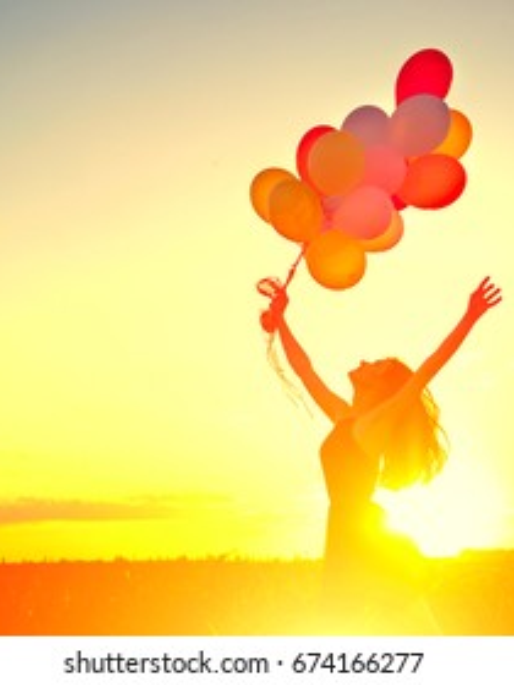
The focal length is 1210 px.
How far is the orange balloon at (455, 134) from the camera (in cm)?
740.6
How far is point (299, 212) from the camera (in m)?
7.012
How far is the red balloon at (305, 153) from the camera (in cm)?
730.9
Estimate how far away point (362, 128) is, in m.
7.121
